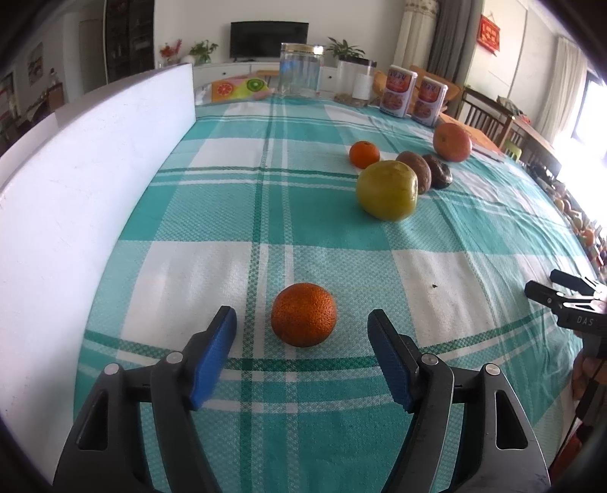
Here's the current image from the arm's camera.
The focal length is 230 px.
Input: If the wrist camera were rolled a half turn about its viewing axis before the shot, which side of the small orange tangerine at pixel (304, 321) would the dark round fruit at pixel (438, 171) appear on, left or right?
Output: left
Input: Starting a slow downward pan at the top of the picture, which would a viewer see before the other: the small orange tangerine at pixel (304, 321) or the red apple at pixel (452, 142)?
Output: the red apple
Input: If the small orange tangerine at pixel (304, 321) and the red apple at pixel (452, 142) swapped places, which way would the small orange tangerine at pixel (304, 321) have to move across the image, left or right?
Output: right
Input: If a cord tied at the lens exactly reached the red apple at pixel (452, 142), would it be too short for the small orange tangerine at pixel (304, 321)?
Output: no
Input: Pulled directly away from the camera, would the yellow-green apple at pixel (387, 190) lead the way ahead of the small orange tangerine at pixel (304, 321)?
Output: yes
